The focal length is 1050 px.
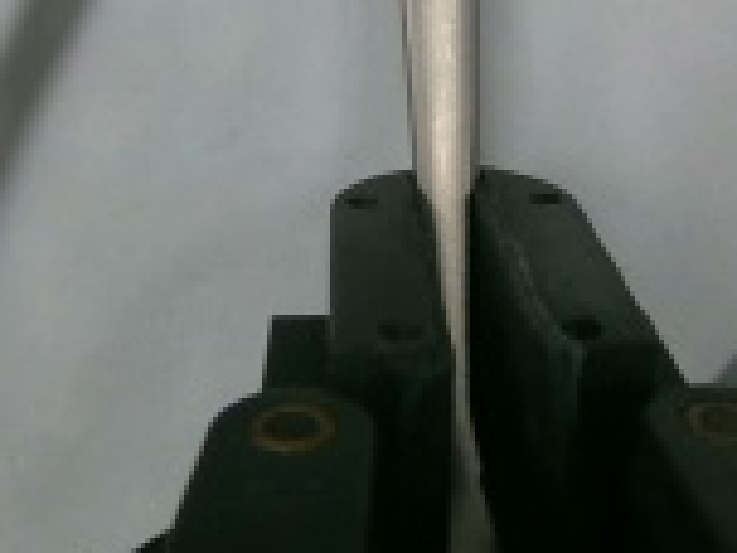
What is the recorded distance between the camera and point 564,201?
3.84 inches

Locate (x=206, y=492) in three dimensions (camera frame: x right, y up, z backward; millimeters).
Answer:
(-10, -13, -63)

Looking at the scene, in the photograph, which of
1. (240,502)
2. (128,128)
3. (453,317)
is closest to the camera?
(240,502)

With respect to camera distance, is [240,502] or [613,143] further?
[613,143]

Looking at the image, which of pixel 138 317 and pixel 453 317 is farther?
pixel 138 317

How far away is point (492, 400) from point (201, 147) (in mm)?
46

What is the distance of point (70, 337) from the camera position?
0.117 m

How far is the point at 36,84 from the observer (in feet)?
0.378

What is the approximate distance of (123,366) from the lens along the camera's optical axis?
117 mm

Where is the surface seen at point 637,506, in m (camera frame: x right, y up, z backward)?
(0.018, -0.015, -0.071)

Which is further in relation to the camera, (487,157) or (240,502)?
(487,157)

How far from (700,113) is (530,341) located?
44mm

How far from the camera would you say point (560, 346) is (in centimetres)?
7.3

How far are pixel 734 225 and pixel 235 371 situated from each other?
0.180 feet

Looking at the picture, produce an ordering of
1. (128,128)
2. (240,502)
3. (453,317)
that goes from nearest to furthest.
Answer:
(240,502) < (453,317) < (128,128)

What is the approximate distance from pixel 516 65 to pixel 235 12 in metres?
0.031

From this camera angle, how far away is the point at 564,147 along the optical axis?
0.110 meters

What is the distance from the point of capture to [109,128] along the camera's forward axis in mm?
115

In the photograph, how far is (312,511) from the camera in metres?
0.061

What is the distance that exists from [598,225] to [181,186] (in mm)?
45

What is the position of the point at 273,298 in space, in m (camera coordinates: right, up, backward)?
(-0.010, -0.002, -0.114)

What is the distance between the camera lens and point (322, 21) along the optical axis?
4.38 inches
